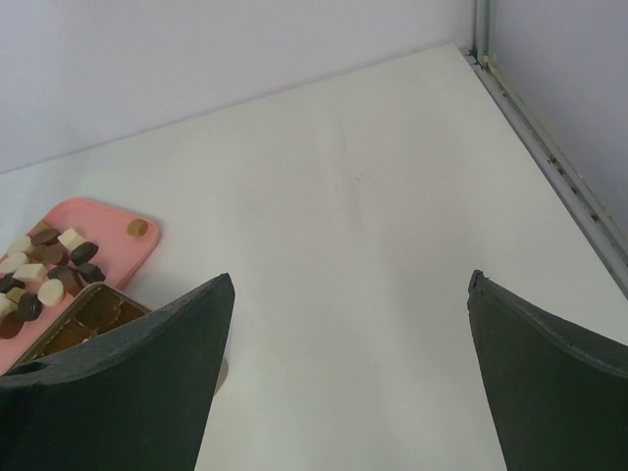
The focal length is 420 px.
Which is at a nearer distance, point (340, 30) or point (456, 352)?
point (456, 352)

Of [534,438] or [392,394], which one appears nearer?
[534,438]

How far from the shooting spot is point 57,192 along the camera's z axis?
0.717 meters

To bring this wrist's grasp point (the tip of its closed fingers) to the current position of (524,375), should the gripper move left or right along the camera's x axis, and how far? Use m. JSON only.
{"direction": "right", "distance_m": 0.037}

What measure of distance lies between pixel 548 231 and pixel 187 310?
0.429m

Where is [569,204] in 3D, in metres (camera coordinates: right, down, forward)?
(0.303, -0.037, 0.473)

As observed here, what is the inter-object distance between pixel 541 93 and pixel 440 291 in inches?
13.42

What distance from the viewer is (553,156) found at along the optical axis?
0.529m

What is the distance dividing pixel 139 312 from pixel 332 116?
386 mm

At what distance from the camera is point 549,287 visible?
395 mm

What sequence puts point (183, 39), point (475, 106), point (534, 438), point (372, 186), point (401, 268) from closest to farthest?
1. point (534, 438)
2. point (401, 268)
3. point (372, 186)
4. point (475, 106)
5. point (183, 39)

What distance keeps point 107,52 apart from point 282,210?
37.2cm

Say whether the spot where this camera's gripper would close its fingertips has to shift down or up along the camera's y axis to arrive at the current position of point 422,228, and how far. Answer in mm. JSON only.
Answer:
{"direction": "up", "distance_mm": 26}

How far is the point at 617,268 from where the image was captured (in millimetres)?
411

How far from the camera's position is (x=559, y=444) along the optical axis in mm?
79

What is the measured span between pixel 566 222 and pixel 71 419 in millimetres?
481

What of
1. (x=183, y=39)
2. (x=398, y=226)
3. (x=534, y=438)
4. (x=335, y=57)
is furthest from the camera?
(x=335, y=57)

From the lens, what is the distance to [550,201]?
0.452 metres

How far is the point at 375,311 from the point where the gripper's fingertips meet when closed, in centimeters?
29.5

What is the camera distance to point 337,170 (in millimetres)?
574

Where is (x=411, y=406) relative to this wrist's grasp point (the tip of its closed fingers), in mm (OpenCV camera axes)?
(74, 135, 219)

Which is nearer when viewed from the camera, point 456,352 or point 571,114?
point 456,352

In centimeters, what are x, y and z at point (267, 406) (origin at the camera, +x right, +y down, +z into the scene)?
(-4.3, 16.3, 40.7)

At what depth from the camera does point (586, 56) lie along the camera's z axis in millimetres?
438

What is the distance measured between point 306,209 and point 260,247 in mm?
76

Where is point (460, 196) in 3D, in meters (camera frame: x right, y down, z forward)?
(0.176, -0.046, 0.491)

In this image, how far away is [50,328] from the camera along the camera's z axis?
1.527ft
